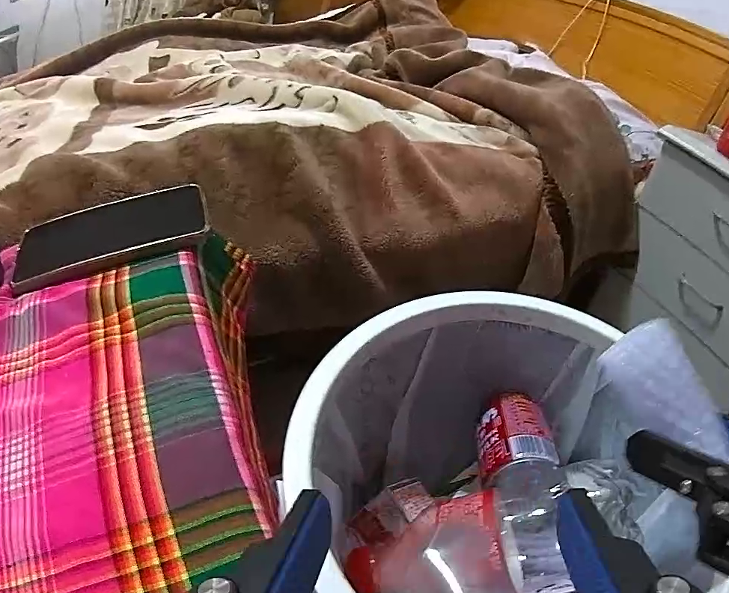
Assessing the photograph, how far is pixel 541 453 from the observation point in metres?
0.227

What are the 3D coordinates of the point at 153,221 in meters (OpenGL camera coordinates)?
(-0.155, 0.059, -0.311)

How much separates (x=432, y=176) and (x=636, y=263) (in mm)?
425

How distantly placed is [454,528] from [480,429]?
9.4 cm

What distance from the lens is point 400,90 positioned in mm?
829

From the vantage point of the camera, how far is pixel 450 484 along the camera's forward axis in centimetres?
31.2

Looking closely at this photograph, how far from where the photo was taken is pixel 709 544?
85 millimetres

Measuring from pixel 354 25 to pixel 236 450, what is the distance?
4.719ft

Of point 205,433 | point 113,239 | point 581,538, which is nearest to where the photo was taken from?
point 581,538

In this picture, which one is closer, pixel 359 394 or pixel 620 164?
pixel 359 394

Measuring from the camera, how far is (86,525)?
15.1 centimetres

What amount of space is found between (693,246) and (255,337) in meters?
0.681

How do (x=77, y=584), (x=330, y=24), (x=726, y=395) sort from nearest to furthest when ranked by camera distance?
1. (x=77, y=584)
2. (x=726, y=395)
3. (x=330, y=24)

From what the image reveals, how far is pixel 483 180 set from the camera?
2.081 ft

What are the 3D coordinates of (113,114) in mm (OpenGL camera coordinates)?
(-484, 360, -737)

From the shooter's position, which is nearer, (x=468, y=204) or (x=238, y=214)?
(x=238, y=214)

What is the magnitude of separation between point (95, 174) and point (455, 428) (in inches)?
18.06

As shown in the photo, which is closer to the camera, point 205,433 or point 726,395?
point 205,433

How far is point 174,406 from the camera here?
0.203m

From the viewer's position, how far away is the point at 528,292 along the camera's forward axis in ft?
2.219

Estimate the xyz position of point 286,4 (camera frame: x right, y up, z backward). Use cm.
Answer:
(-44.8, 146.0, -194.8)

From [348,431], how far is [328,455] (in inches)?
1.18

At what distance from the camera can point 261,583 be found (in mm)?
76
